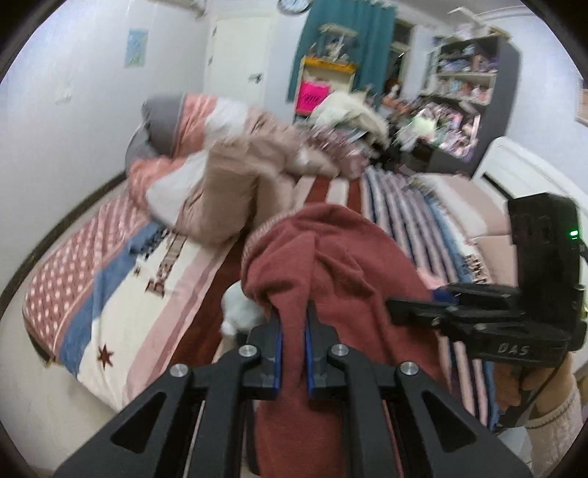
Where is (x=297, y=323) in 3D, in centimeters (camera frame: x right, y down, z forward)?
(0.2, 3.2, 9.4)

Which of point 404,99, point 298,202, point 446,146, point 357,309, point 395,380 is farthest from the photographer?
point 404,99

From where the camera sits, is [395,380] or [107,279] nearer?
[395,380]

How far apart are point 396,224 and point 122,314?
0.910m

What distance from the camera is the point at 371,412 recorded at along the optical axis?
49 mm

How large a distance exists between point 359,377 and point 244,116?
876mm

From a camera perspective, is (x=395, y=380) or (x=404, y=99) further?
(x=404, y=99)

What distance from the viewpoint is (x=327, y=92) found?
2.120m

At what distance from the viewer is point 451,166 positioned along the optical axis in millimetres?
1249

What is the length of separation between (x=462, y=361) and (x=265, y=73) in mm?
3178

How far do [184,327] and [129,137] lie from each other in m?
2.063

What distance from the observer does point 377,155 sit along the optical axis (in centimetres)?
173.0

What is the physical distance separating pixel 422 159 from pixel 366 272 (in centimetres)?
174.6

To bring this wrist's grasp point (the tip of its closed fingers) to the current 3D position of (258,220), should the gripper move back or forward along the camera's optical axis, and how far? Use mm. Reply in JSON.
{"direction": "forward", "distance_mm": 318}

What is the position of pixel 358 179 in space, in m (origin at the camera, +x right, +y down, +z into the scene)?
(0.332, -0.346, 1.060)

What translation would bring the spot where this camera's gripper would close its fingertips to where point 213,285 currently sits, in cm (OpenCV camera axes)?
(-16.6, 4.1, 31.9)

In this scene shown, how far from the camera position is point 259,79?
226.2 centimetres

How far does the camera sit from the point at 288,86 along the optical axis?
229.1 centimetres

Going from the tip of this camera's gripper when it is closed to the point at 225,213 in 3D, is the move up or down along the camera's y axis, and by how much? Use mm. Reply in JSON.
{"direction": "up", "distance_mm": 101}

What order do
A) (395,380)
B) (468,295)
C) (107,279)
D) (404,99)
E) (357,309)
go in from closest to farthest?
(395,380) < (357,309) < (468,295) < (107,279) < (404,99)

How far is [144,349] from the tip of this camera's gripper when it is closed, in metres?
0.357

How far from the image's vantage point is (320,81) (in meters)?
2.111

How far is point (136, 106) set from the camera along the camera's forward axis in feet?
4.569

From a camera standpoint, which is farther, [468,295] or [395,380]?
[468,295]

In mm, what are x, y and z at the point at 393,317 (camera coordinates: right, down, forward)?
(59, 40, 119)

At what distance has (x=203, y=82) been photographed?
89.80 inches

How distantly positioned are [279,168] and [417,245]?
1.786ft
